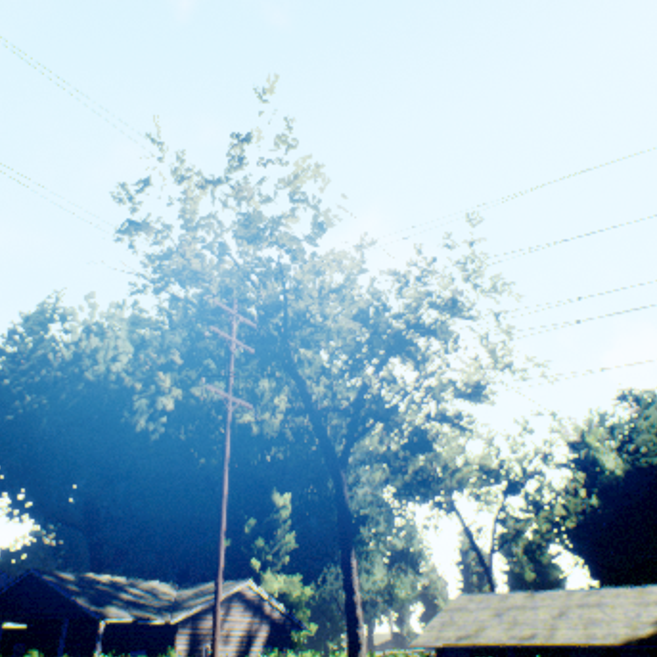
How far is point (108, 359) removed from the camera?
6180 centimetres

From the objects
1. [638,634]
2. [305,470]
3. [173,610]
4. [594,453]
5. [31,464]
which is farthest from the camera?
[305,470]

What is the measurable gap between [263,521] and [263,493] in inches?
106

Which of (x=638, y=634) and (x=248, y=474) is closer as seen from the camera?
(x=638, y=634)

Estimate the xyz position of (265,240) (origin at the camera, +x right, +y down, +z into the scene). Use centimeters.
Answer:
(-335, -456, 3074)

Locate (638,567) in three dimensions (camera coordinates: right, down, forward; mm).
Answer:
(27385, 20951, 60639)

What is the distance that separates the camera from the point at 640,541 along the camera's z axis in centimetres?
5544

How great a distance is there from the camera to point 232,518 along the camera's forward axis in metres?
57.4

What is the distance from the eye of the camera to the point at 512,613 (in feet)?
97.6

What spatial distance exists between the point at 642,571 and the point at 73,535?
2265 inches

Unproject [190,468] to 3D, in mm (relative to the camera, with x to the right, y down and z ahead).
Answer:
(-12494, 12106, 55471)

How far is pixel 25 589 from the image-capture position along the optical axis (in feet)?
106

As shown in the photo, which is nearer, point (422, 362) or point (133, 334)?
point (422, 362)

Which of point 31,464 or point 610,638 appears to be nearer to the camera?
point 610,638

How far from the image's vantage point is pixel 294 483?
6071cm

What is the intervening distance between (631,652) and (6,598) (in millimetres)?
28936

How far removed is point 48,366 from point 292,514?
90.9 feet

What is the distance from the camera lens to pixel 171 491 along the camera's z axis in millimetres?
55319

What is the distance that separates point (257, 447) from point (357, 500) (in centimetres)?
1722

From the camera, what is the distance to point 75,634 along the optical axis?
36086mm

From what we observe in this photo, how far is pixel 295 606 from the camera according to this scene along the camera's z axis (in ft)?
178

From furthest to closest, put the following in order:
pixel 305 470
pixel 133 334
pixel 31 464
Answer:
pixel 133 334, pixel 305 470, pixel 31 464

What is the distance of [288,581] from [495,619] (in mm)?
30485
